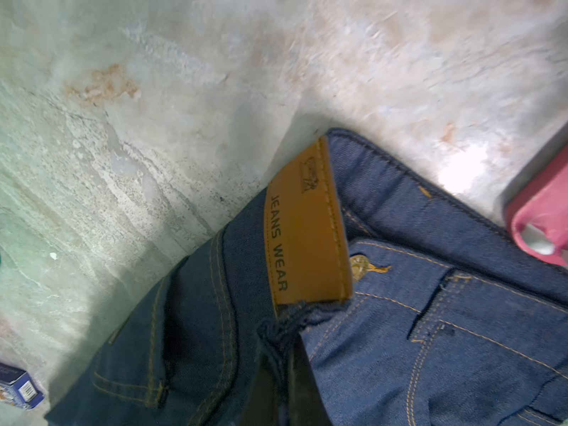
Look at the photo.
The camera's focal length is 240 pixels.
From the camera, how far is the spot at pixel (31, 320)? 280mm
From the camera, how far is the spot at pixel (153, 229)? 187mm
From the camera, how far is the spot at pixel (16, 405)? 345mm
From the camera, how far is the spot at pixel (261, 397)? 64mm
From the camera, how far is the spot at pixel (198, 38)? 126mm
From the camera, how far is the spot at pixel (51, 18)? 135mm
